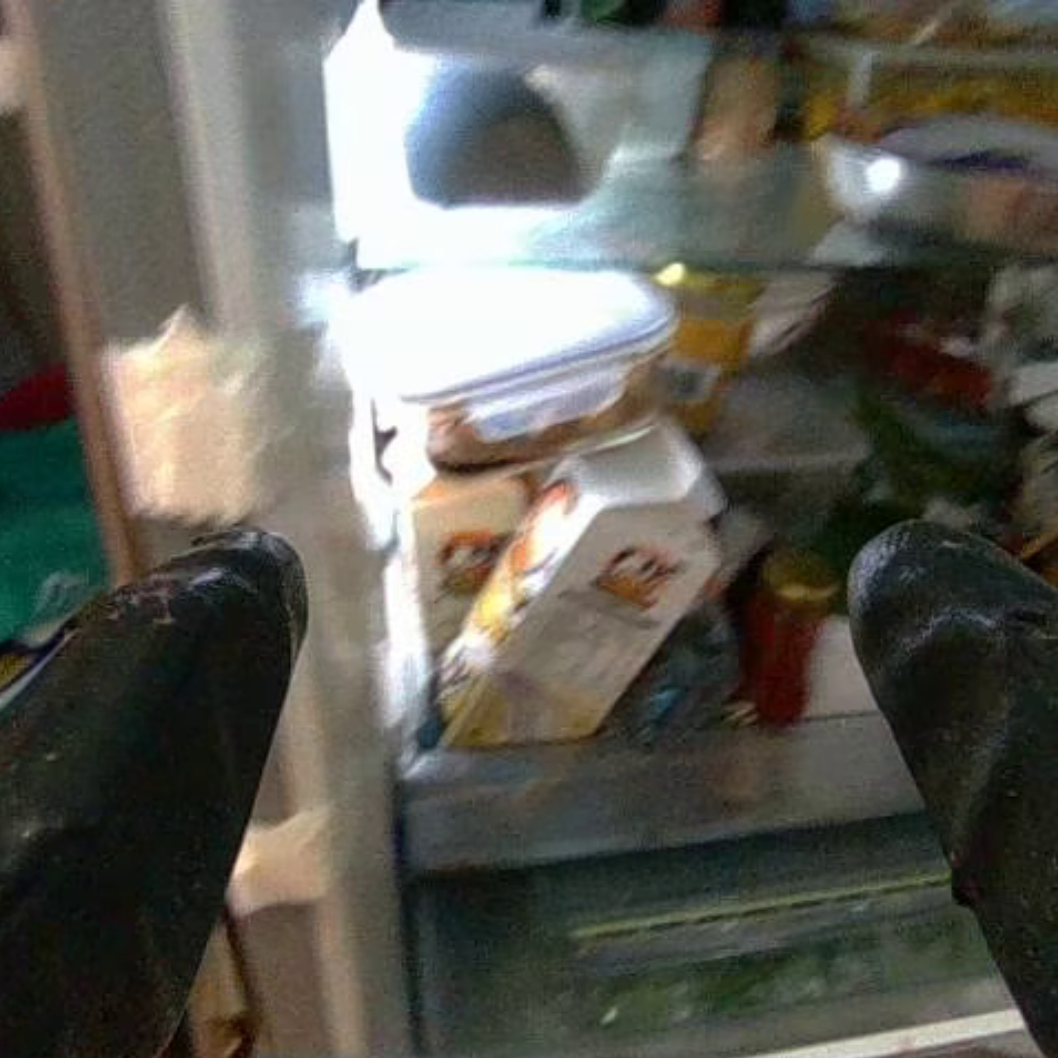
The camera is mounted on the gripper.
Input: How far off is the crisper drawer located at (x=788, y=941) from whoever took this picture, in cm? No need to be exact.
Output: 51 cm.
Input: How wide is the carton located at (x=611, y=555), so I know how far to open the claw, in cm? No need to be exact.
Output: 9 cm.
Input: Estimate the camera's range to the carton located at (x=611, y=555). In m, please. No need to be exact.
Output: 0.41 m.
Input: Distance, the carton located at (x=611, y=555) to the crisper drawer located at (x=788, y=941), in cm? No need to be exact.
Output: 27 cm.
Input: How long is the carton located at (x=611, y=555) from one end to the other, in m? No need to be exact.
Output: 0.18 m.
